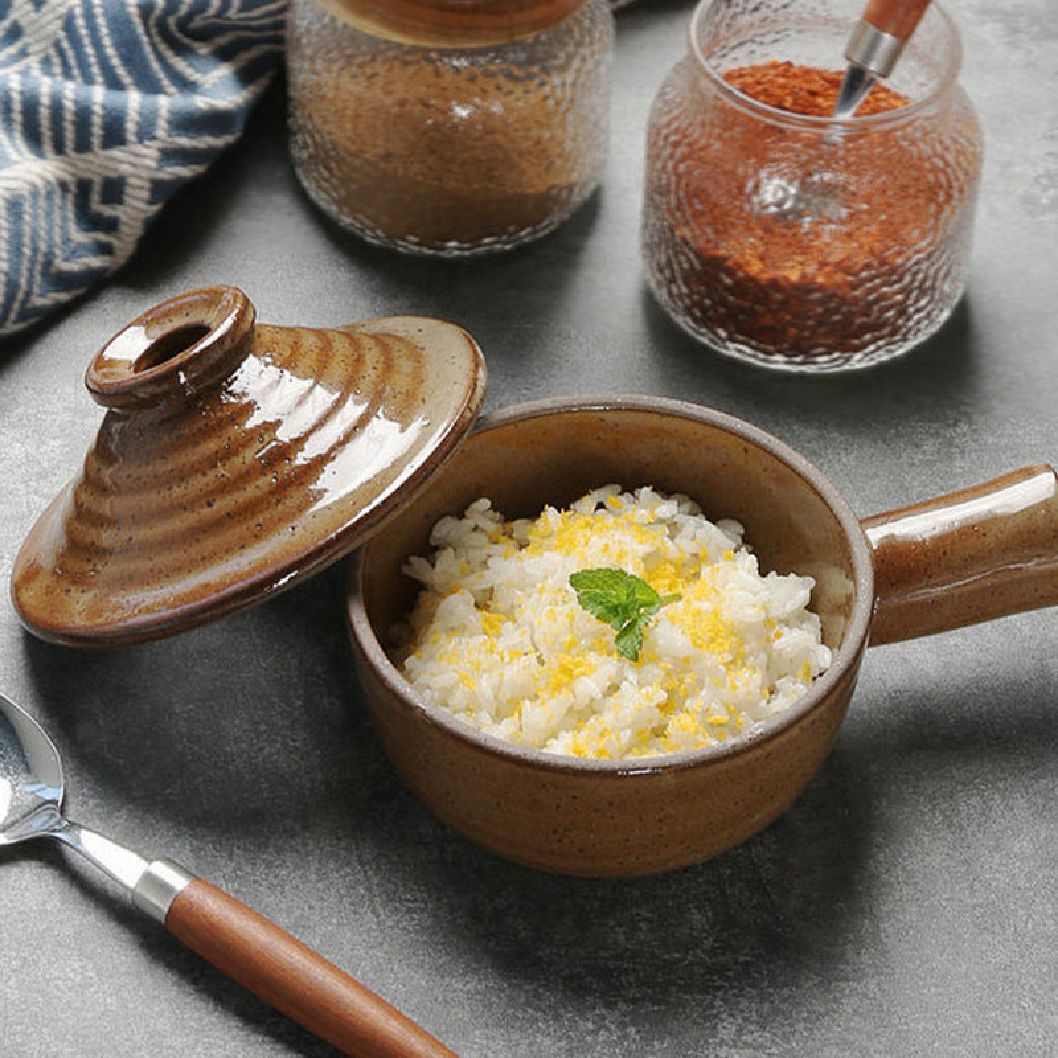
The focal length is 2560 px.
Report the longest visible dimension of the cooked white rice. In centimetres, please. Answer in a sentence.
My estimate is 12.2 centimetres.
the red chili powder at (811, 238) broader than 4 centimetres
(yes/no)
Yes.
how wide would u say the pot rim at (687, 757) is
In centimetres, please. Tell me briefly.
Just about 14.5 centimetres.
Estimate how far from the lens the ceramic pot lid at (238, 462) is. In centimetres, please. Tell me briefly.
Approximately 72.8 centimetres.
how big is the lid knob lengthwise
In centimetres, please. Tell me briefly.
Estimated 5.3 centimetres.
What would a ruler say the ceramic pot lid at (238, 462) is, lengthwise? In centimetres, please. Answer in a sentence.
I'd say 15.0 centimetres.
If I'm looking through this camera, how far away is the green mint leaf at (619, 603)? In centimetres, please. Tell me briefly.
Depth: 73.0 centimetres.
